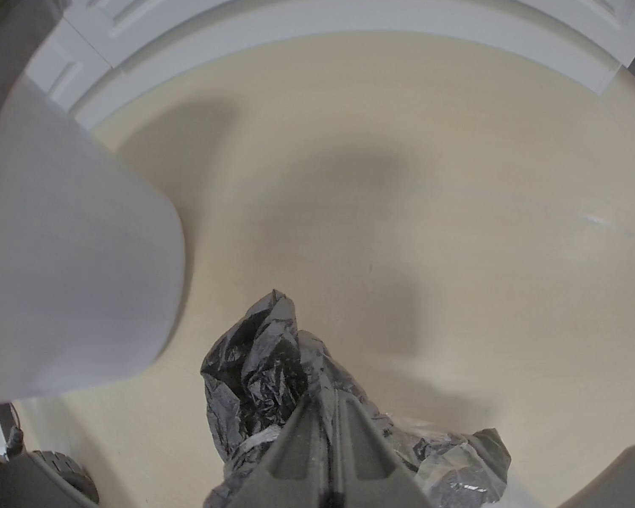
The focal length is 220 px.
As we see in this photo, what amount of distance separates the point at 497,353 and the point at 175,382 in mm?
234

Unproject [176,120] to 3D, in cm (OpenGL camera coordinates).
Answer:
(-18.1, 17.6, -23.5)

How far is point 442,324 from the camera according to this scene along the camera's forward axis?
0.385ft

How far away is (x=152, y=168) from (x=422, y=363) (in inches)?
12.65

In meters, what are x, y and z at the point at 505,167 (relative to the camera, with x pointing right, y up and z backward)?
(0.146, 0.073, -0.136)

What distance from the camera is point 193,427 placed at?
0.124 meters

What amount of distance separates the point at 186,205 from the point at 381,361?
8.01 inches

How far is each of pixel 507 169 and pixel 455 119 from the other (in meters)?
0.061

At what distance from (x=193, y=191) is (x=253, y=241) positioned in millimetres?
90

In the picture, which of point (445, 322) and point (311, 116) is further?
point (311, 116)

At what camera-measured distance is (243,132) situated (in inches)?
7.69

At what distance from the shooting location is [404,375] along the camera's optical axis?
0.113 metres

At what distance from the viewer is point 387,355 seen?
0.119 meters

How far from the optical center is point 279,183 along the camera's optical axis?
16.8 cm

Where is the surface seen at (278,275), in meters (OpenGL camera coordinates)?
(-0.026, -0.015, -0.147)

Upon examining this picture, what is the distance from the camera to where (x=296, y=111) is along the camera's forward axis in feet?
0.620

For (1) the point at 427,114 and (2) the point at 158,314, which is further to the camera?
(1) the point at 427,114

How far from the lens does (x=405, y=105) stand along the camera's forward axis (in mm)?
168

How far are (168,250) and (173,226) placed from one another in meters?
0.024

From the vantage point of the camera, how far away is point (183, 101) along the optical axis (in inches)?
9.63

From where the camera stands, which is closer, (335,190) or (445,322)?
(445,322)
